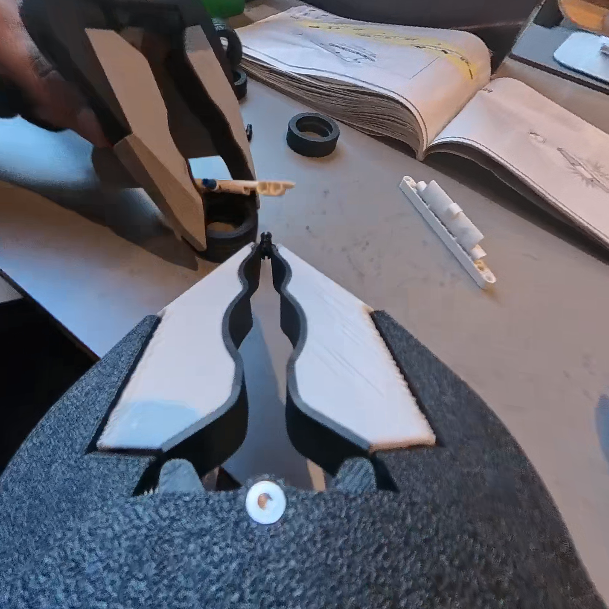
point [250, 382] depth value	6.7 inches.
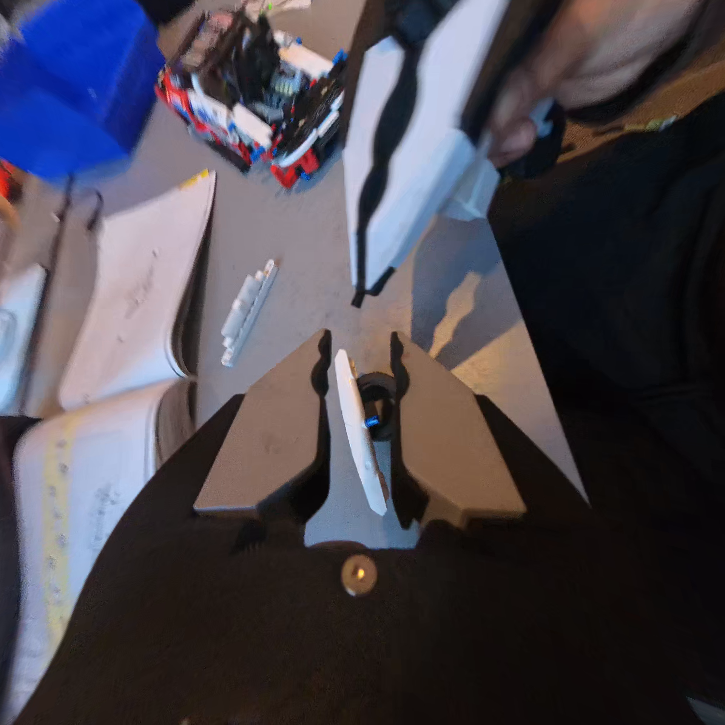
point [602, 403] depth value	9.7 inches.
